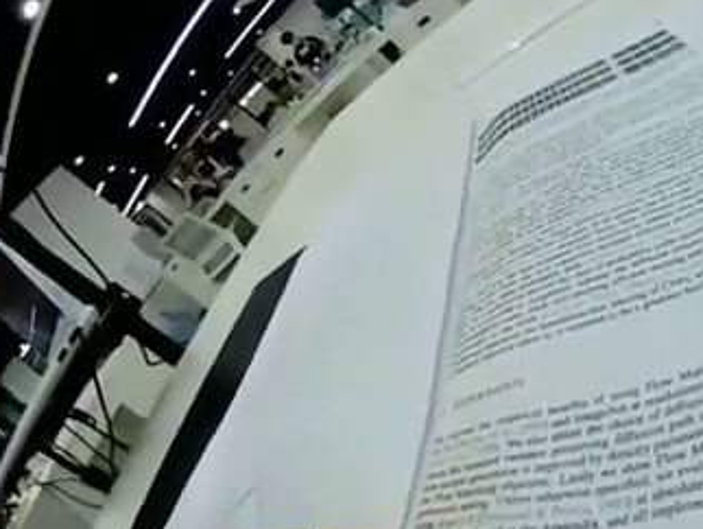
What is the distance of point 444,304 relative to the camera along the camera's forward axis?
171 mm

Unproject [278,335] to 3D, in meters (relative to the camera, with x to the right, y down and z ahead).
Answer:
(-0.049, 0.048, 0.307)

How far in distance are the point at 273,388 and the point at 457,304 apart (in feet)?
0.420

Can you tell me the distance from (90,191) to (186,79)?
6.361 ft

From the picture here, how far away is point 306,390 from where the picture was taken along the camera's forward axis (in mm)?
214

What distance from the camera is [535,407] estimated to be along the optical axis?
104 mm

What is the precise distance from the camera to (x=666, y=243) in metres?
0.103

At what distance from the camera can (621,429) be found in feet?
0.264

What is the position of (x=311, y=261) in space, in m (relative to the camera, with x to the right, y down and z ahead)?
(-0.032, -0.003, 0.370)

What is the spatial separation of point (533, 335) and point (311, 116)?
2836 mm

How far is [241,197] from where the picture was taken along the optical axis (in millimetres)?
2882

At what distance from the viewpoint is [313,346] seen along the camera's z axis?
0.246 m

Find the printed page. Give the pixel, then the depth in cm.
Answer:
[636, 243], 11.3 cm

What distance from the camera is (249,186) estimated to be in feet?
9.303

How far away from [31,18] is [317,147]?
9.233 ft

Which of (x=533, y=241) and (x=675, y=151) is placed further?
(x=533, y=241)

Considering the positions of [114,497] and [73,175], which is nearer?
[114,497]

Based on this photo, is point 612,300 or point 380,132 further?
point 380,132
